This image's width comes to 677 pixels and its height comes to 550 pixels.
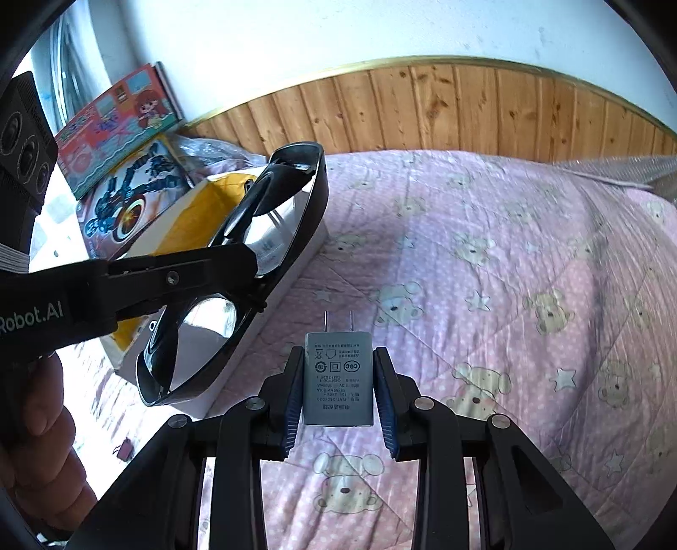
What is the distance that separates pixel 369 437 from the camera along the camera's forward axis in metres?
0.188

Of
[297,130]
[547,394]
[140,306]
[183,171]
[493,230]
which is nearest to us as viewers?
[140,306]

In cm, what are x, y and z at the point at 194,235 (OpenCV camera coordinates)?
(-25.3, -9.1, 40.0)

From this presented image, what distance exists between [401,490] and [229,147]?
35.57 inches

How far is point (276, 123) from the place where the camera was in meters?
0.604

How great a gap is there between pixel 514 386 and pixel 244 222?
238mm

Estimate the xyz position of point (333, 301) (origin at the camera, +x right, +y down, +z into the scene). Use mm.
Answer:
(-6, 17, 295)

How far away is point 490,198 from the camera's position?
0.356 meters

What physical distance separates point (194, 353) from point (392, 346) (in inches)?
7.37

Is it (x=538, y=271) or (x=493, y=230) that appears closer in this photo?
(x=538, y=271)

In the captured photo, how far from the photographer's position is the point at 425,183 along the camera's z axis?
1.380 ft

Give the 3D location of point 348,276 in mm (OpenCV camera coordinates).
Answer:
(12, -13, 316)

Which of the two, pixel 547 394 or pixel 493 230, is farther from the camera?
pixel 493 230

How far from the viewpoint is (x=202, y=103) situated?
60.3 cm

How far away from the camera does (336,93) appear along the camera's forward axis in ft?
1.603

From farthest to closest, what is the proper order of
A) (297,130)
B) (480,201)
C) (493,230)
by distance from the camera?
(297,130), (480,201), (493,230)

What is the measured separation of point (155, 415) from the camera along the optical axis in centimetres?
23.7

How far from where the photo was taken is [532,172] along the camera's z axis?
37.6 cm

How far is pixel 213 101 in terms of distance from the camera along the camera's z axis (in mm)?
590

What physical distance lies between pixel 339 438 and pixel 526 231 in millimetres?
347

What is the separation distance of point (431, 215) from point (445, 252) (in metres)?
0.083

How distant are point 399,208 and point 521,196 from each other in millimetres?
222

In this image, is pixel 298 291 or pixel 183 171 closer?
pixel 298 291
